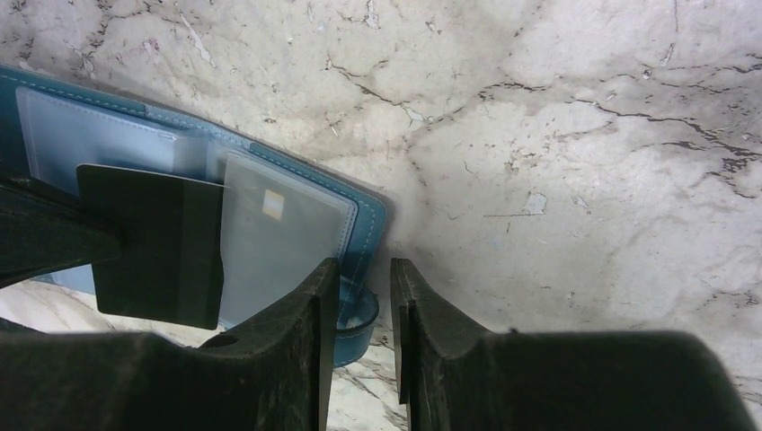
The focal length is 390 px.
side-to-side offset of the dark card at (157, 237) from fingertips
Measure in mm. 86 left
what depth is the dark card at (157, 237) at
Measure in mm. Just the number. 158
